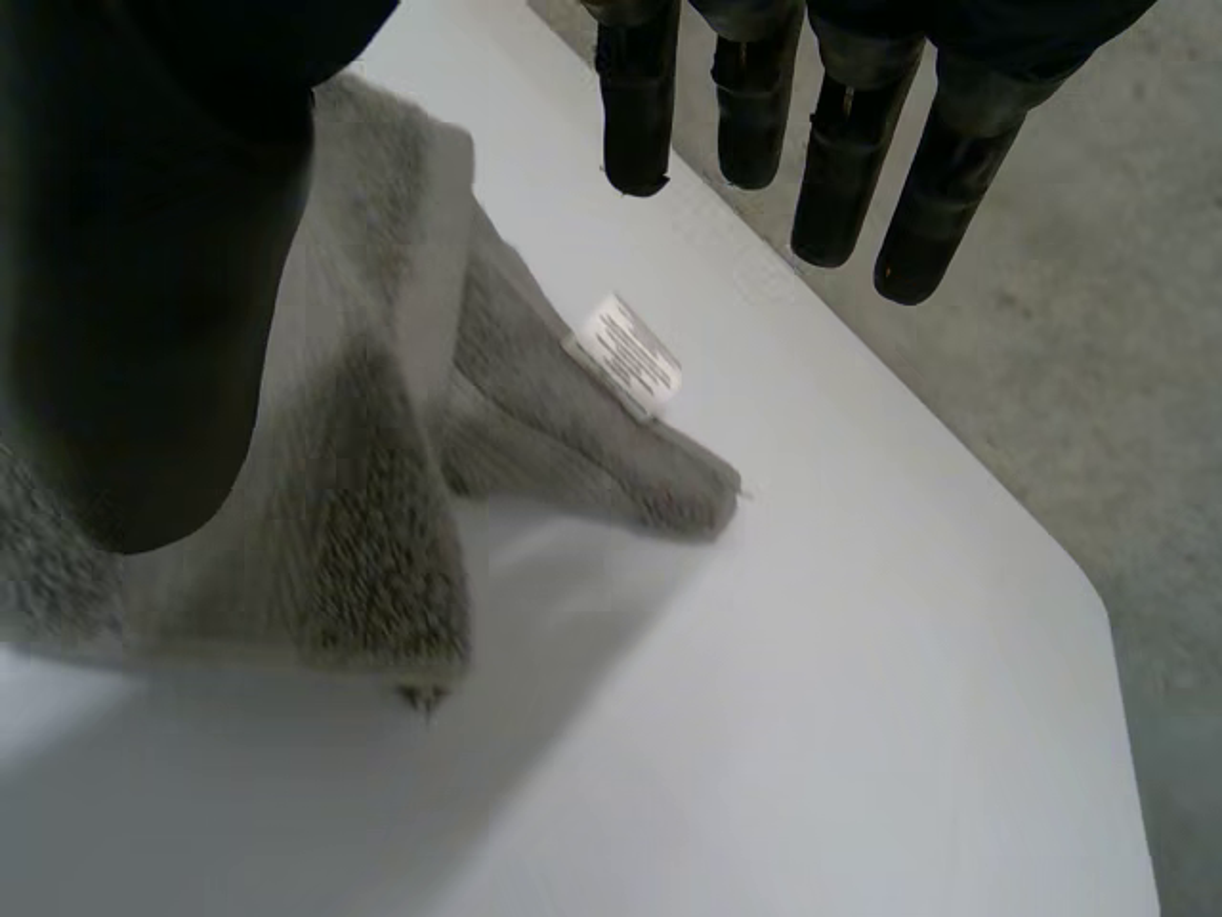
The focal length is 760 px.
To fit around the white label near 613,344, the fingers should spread 3 centimetres.
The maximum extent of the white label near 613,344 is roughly 5 centimetres.
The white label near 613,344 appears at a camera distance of 30 centimetres.
